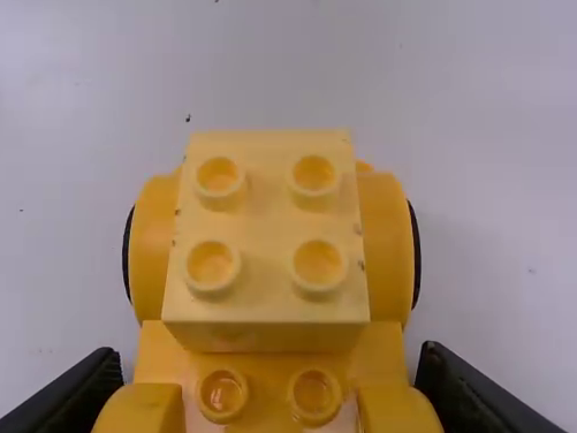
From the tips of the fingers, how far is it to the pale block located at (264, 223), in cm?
Around 3.7 centimeters.

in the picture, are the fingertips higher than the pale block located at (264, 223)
No.

